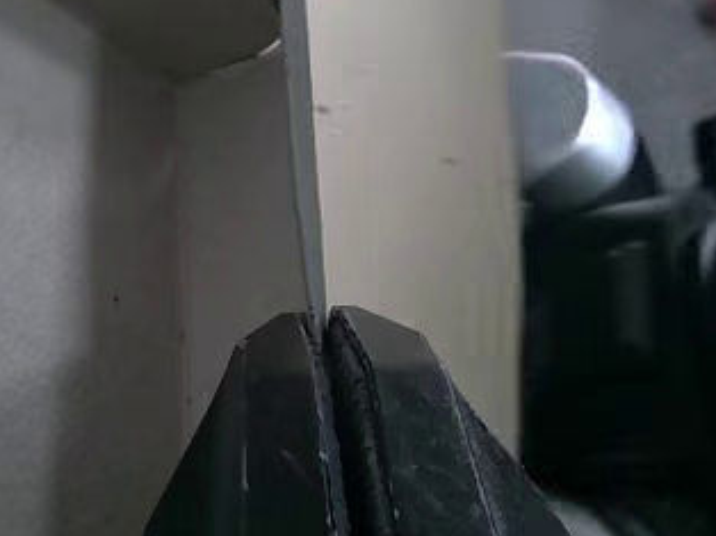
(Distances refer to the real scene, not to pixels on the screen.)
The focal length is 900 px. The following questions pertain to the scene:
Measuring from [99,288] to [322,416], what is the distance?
60 millimetres

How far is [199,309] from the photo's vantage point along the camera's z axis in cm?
13.3

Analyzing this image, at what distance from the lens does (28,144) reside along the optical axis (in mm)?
121

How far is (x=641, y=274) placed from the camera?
0.38m

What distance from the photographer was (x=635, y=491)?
1.191ft

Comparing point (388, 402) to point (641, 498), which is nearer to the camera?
point (388, 402)

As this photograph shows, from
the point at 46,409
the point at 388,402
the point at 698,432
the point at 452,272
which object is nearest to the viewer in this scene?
the point at 388,402

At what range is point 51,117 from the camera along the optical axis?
0.13 m

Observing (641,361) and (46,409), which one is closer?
(46,409)

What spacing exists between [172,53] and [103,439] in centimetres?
6.5

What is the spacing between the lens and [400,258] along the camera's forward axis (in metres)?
0.21

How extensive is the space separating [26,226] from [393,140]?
0.12 meters

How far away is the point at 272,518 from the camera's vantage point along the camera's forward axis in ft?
0.20

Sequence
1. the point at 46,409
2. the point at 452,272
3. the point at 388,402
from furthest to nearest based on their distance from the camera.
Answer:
the point at 452,272
the point at 46,409
the point at 388,402

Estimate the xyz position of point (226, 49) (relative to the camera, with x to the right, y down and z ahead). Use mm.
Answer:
(-21, -36, 143)

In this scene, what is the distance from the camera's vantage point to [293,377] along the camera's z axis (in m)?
0.08

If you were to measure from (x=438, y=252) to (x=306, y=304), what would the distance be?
10.9cm

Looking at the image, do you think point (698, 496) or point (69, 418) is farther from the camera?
point (698, 496)

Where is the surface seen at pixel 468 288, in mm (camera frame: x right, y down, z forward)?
(26, 5, 218)

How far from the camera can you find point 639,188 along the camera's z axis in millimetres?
447

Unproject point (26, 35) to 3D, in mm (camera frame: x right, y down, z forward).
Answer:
(-49, -35, 127)
